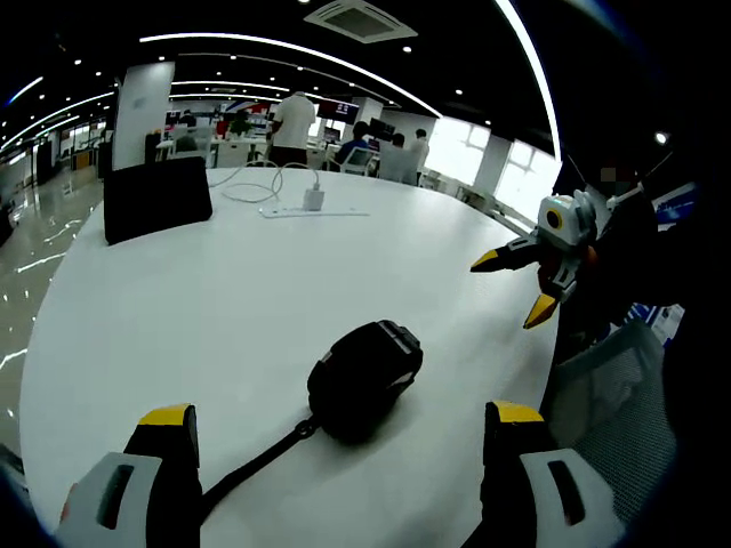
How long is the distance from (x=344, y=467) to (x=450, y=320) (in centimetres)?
26.3

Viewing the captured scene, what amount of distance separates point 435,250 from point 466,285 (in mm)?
150

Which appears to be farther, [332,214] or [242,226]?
[332,214]

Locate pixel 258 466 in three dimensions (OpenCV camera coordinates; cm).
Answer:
(-6.7, 12.8, 13.2)

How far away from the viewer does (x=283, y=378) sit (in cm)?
20.3

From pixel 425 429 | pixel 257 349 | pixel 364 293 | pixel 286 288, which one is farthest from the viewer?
pixel 364 293

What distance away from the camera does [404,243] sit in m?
0.552

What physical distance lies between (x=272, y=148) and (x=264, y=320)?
2.975 meters

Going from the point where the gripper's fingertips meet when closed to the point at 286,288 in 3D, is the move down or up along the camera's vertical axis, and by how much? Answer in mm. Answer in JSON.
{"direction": "up", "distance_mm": 60}

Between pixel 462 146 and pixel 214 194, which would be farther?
pixel 462 146

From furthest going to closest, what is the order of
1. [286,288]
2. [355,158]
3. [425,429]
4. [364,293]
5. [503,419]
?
1. [355,158]
2. [364,293]
3. [286,288]
4. [425,429]
5. [503,419]

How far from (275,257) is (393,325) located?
0.253 meters

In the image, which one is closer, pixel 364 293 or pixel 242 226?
pixel 364 293

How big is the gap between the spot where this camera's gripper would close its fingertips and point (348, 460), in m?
0.085

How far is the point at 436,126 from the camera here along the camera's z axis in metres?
5.097

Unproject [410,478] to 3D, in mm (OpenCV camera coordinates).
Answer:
(48, 154, 149)

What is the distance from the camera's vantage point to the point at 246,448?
0.463 ft

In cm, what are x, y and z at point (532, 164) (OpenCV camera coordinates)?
(392.2, -269.0, 364.9)

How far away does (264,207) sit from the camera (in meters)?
0.521

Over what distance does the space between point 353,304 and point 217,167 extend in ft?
10.343

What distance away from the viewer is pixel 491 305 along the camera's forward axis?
16.63 inches

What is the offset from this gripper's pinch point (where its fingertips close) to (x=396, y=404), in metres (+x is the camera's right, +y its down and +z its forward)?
(0.039, 0.051, 0.094)

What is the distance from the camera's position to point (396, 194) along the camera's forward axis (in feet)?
3.541

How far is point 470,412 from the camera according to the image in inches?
8.41

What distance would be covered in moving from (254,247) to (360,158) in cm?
274.9

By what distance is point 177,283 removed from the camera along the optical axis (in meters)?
0.255

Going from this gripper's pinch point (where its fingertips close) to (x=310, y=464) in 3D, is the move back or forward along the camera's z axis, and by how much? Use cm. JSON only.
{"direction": "forward", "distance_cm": 3.1}
